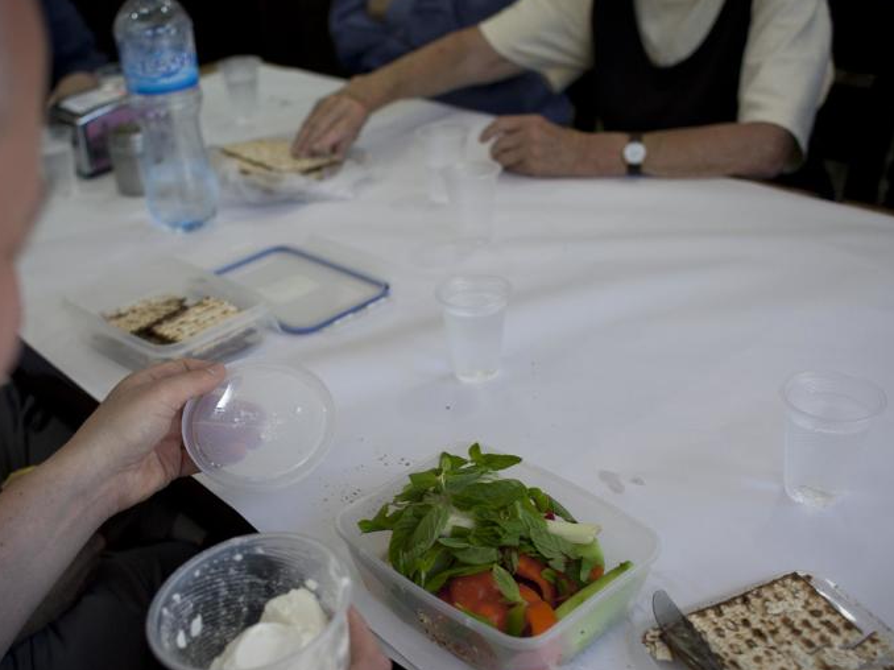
The surface at x=745, y=649 is how far from the camera?
A. 65.6 centimeters
B. 33.4 centimeters
Answer: A
Please determine how far apart the clear plastic food container at x=480, y=635 and the clear plastic cup at x=239, y=607 are.
A. 7.2 centimeters
B. 1.9 centimeters
C. 3.7 centimeters
D. 14.2 centimeters
Answer: D
Estimate the distance from the camera to the blue rimmed container lid at x=303, y=286.
A. 53.3 centimeters
B. 225.2 centimeters
C. 109.6 centimeters
D. 462.7 centimeters
Answer: C
In this image, which is closer: the surface at x=595, y=152 or the clear plastic food container at x=480, y=635?
A. the clear plastic food container at x=480, y=635
B. the surface at x=595, y=152
Answer: A
Can you tell how far the surface at x=463, y=387 is from the camera?
A. 92.3 centimeters
B. 56.5 centimeters
Answer: A
The clear plastic cup at x=239, y=607 is how far from the camera?
A. 67.4 centimeters
B. 47.8 centimeters
Answer: A
